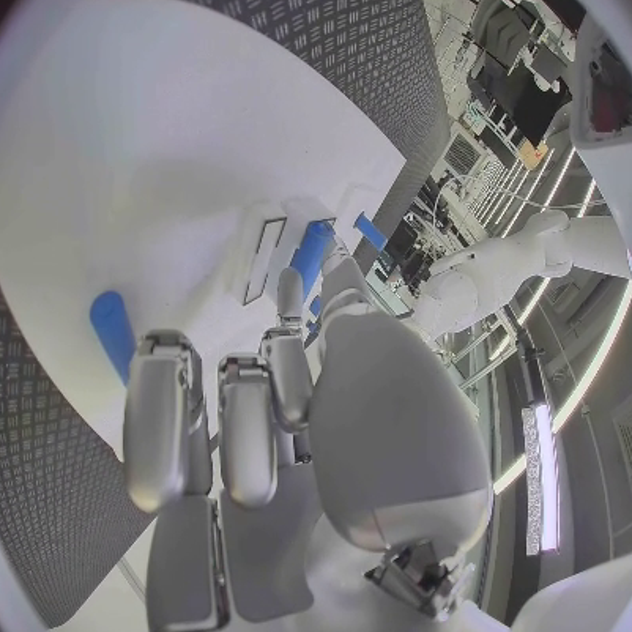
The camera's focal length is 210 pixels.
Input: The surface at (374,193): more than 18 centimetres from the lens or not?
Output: yep
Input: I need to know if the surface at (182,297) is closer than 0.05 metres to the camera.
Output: nope
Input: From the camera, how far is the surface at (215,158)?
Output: 7.5 centimetres
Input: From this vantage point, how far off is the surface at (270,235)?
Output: 12.0 centimetres
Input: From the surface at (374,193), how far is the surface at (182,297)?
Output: 24.4 centimetres
